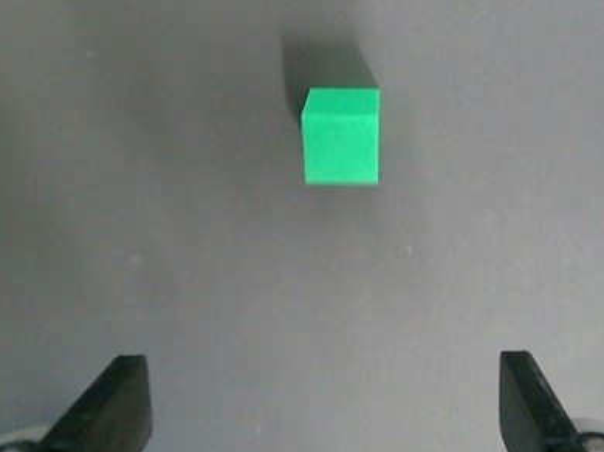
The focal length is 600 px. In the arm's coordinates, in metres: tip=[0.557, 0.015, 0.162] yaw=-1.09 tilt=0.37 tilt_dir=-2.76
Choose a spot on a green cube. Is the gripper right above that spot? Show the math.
Green cube: pixel (339, 119)
Where the gripper would land: (351, 170)
Error right in the picture ≈ -0.004 m
Error up in the picture ≈ 0.026 m
Picture right, in the arm's axes = (cos(yaw), sin(yaw)) = (cos(-1.09), sin(-1.09)) = (0.462, -0.887)
Picture up, in the arm's axes = (-sin(yaw), cos(yaw)) = (0.887, 0.462)
Move = error right · picture right + error up · picture up = -0.004 · (0.462, -0.887) + 0.026 · (0.887, 0.462) = (0.021, 0.016) m
Goal = tip + move = (0.557, 0.015) + (0.021, 0.016) = (0.578, 0.031) m
Length of the move = √(0.021² + 0.016²) = 0.026 m
Lined up (within 0.02 m)? 0.026 ≥ 0.02, so no
